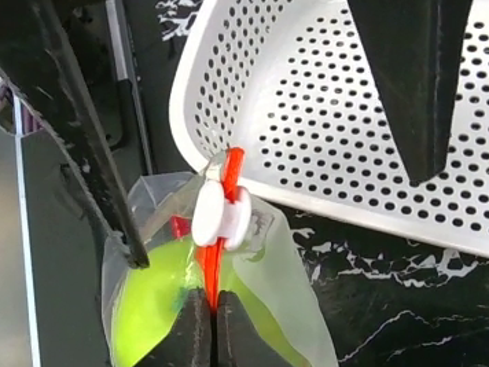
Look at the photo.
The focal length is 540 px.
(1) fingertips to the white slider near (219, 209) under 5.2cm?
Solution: yes
